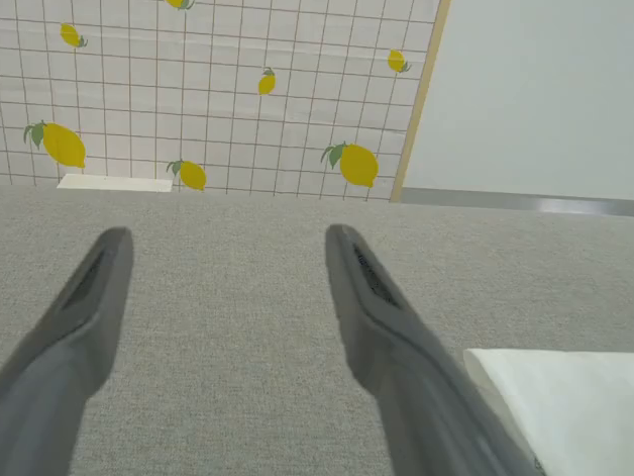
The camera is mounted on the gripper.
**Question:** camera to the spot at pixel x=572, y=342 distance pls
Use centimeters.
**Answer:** 36.0 centimetres

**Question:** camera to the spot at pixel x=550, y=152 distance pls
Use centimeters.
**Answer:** 133.4 centimetres

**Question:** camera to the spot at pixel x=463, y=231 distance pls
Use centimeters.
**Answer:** 48.6 centimetres

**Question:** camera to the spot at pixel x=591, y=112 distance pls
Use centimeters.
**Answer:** 129.8 centimetres

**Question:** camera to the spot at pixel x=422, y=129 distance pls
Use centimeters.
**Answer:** 122.7 centimetres

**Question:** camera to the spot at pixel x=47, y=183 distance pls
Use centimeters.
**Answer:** 94.7 centimetres

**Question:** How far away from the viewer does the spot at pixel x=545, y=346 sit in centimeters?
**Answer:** 35.0 centimetres

